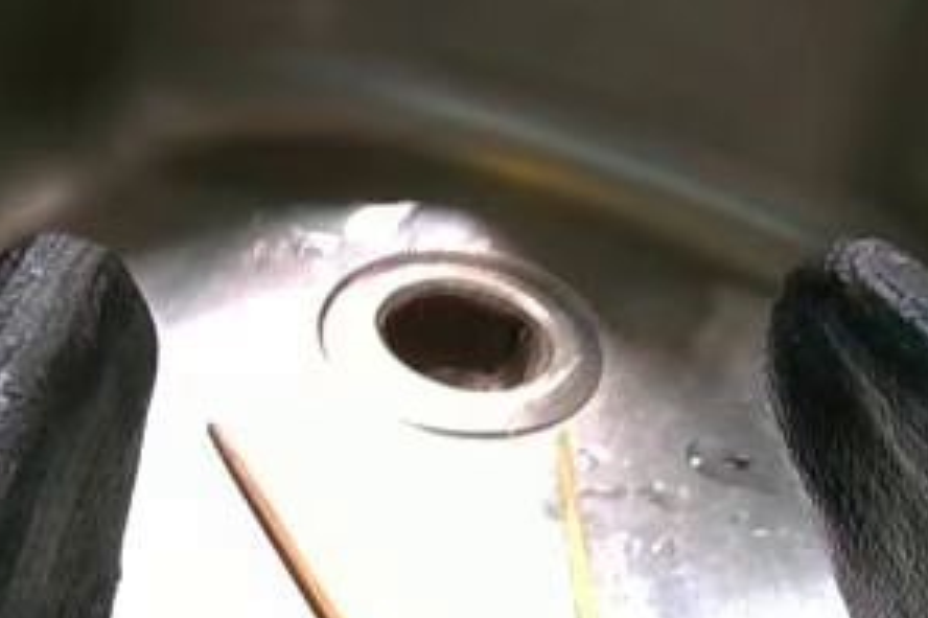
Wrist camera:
(1) width of the drain at (462,337) in cm?
Solution: 10.3
